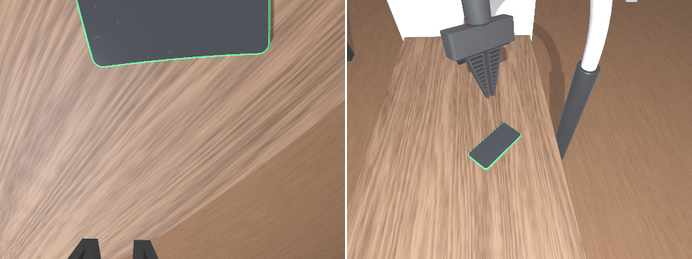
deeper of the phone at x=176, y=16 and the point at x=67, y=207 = the point at x=67, y=207
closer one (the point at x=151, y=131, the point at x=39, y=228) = the point at x=151, y=131
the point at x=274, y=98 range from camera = 280 mm
